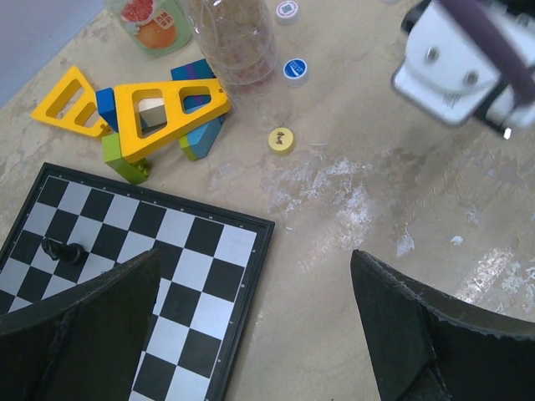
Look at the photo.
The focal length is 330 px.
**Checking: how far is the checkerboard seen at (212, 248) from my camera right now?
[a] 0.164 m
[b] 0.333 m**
b

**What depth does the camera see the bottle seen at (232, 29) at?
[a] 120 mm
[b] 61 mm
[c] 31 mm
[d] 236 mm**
d

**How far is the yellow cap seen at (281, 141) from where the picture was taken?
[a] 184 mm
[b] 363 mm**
b

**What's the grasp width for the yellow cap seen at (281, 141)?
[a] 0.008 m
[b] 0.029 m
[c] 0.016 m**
b

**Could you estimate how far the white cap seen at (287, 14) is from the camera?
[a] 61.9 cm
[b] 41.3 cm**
b

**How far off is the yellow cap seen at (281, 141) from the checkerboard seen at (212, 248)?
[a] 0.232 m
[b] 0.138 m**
b

